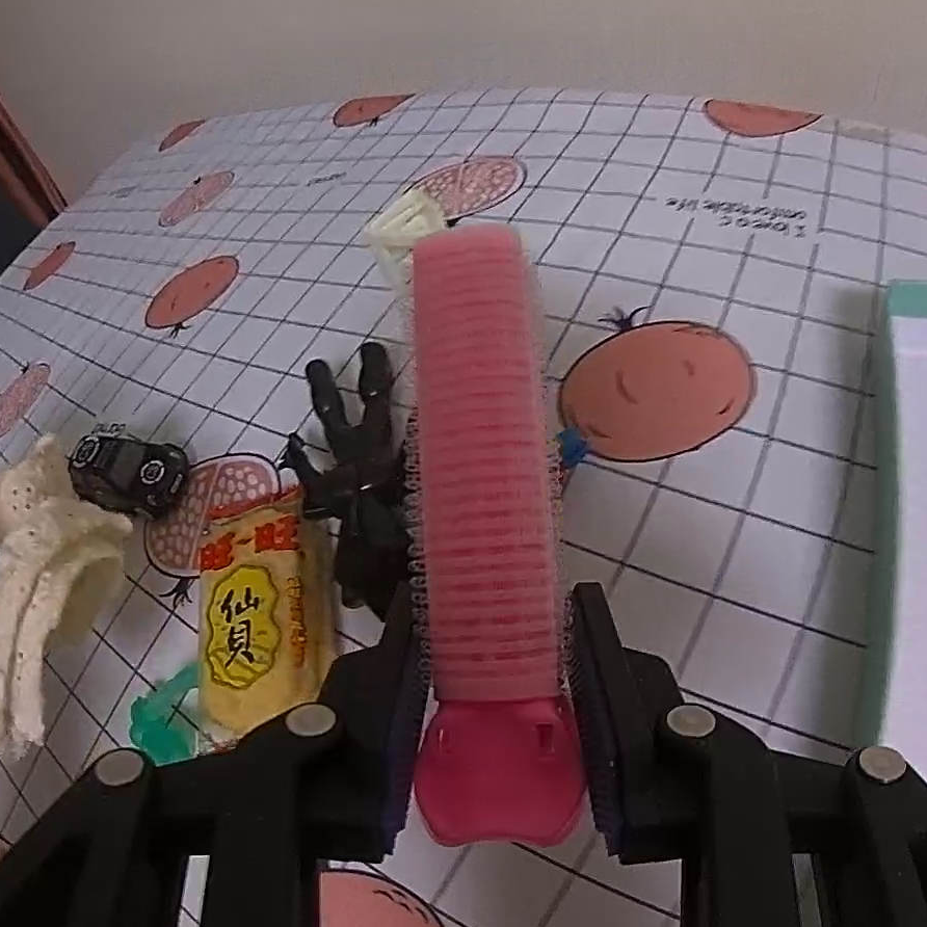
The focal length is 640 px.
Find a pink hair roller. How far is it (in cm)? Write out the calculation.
Position in the image: (481, 448)
Opposite edges: (418, 535), (556, 534)
Apparent size = √((556 − 418)² + (535 − 534)²) = 138 px
Real size ≈ 2.1 cm
Depth = focal length × real size / apparent size = 640 × 2.1 / 138 = 9.7 cm
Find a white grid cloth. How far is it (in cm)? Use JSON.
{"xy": [741, 282], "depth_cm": 24.0}
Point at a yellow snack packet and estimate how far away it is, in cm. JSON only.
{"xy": [263, 614], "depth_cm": 17.9}
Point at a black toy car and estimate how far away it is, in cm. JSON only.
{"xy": [128, 469], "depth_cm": 24.5}
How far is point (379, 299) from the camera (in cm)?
29.5
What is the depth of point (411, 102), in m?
0.427
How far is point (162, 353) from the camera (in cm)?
32.8
